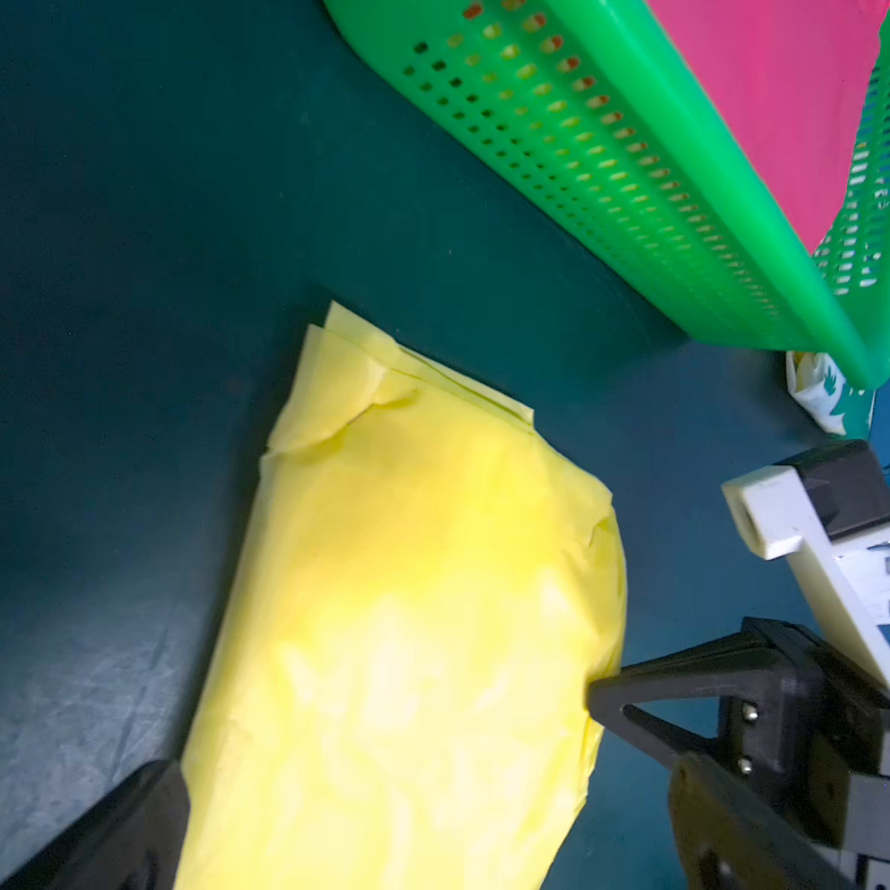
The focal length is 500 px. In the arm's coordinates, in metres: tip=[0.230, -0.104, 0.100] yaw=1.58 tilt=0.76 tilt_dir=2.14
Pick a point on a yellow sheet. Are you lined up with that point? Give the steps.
Yellow sheet: pixel (393, 739)
Going straight down, the gripper lands at: (285, 620)
Gap right in the image ≈ 0.035 m
Gap up in the image ≈ -0.047 m
Image right, in the arm's axes = (cos(yaw), sin(yaw)) = (cos(1.58), sin(1.58)) = (-0.009, 1.000)
Image up, in the arm's axes = (-sin(yaw), cos(yaw)) = (-1.000, -0.009)
Move = gap right × image right + gap up × image up = 0.035 × (-0.009, 1.000) + (-0.047) × (-1.000, -0.009) = (0.047, 0.035) m
New position = tip + move = (0.230, -0.104) + (0.047, 0.035) = (0.277, -0.069) m
Length of the move = √(0.047² + 0.035²) = 0.059 m
Lined up (within 0.02 m)? 0.059 ≥ 0.02, so no
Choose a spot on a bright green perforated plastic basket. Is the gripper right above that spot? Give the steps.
Bright green perforated plastic basket: pixel (561, 84)
Going straight down, the gripper lands at: (285, 620)
Gap right in the image ≈ 0.063 m
Gap up in the image ≈ 0.142 m
Image right, in the arm's axes = (cos(yaw), sin(yaw)) = (cos(1.58), sin(1.58)) = (-0.009, 1.000)
Image up, in the arm's axes = (-sin(yaw), cos(yaw)) = (-1.000, -0.009)
Move = gap right × image right + gap up × image up = 0.063 × (-0.009, 1.000) + 0.142 × (-1.000, -0.009) = (-0.143, 0.062) m
New position = tip + move = (0.230, -0.104) + (-0.143, 0.062) = (0.087, -0.042) m
Length of the move = √((-0.143)² + 0.062²) = 0.156 m
Lined up (within 0.02 m)? 0.156 ≥ 0.02, so no
